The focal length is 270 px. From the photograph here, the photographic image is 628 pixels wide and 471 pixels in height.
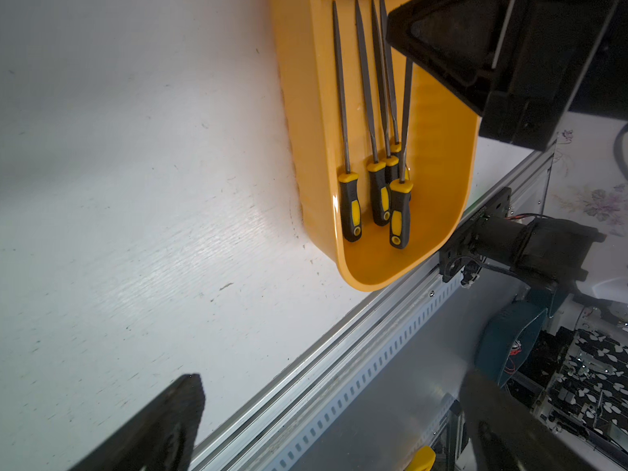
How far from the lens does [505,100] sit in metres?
0.110

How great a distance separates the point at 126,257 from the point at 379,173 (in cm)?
20.0

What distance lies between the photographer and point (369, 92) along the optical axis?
225 millimetres

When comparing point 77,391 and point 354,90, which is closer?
point 77,391

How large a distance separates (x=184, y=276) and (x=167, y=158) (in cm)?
7.4

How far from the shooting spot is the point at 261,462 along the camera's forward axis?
293 millimetres

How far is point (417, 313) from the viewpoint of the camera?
1.303 feet

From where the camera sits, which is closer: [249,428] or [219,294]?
[219,294]

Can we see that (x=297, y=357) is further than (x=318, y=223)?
Yes

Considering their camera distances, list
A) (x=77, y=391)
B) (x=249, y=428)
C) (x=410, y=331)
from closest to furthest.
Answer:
(x=77, y=391) → (x=249, y=428) → (x=410, y=331)

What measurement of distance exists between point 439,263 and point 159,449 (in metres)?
0.393

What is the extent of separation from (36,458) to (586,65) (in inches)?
12.93

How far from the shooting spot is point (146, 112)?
0.153 meters

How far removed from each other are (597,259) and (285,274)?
375 mm

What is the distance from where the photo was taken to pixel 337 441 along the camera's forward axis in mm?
377

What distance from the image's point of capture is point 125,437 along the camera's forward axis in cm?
7.0

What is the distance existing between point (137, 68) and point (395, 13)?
0.468ft

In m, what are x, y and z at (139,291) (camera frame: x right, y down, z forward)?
(-0.109, 0.033, 0.180)

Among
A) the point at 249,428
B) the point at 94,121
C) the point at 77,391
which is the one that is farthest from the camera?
the point at 249,428

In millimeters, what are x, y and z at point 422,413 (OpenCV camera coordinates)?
(223, 341, 542)

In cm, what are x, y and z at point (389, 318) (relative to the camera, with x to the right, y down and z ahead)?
(10.4, 10.5, 36.0)

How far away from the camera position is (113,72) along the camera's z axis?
141mm

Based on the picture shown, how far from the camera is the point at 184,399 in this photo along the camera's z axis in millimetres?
89
